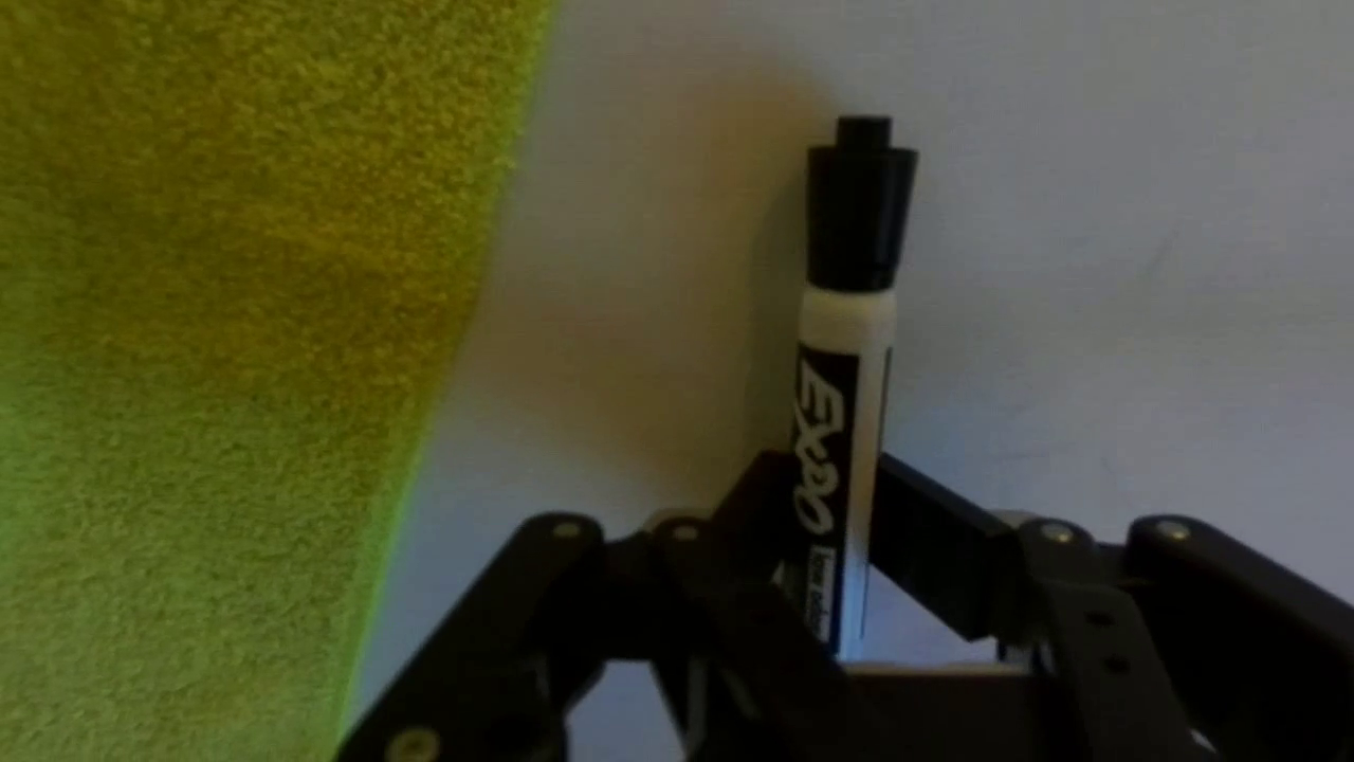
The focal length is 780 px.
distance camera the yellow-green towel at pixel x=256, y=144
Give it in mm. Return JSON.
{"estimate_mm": 136}
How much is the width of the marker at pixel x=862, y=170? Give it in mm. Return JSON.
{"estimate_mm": 16}
